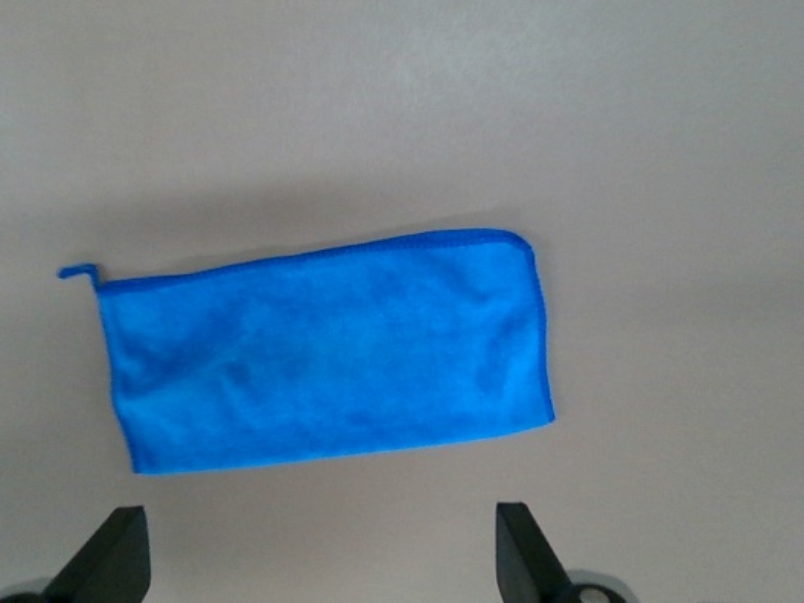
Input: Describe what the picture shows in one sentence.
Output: A folded blue cloth with a small loop at one corner lies on a plain light grey surface, with two dark gripper fingers visible at the bottom edge.
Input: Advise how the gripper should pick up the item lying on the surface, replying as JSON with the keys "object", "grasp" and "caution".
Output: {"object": "folded blue cloth", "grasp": "pinch the layers together near the middle and lift straight up", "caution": "it is soft and may unfold if only one layer is gripped"}
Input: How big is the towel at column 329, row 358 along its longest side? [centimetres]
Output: 29.7 centimetres.
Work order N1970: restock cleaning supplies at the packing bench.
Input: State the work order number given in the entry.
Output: N1970
